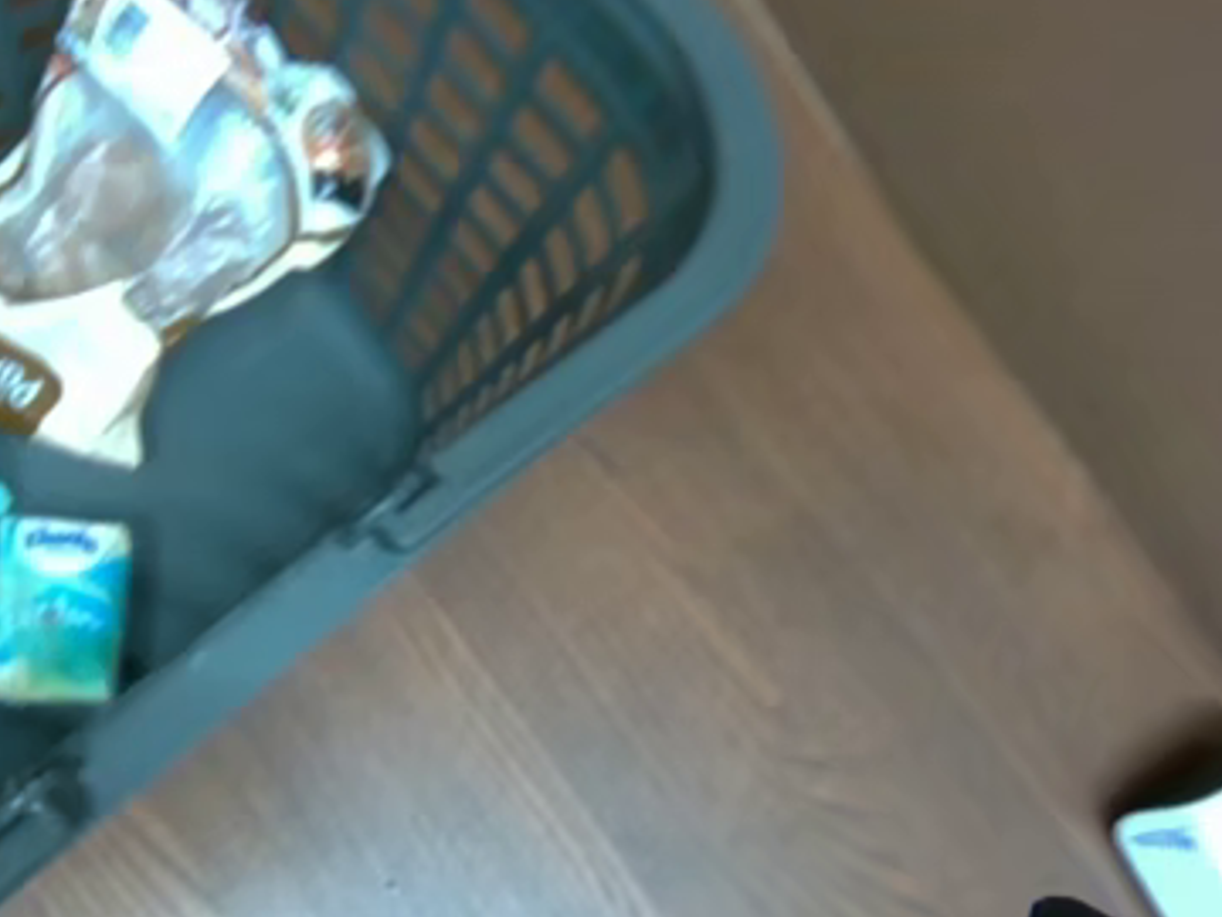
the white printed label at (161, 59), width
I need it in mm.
Probably around 47mm.
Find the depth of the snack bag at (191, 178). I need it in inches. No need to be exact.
Roughly 17in.
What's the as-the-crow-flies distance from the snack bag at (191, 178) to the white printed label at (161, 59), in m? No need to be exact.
Around 0.04m, point to point.
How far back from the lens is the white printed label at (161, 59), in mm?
409mm.
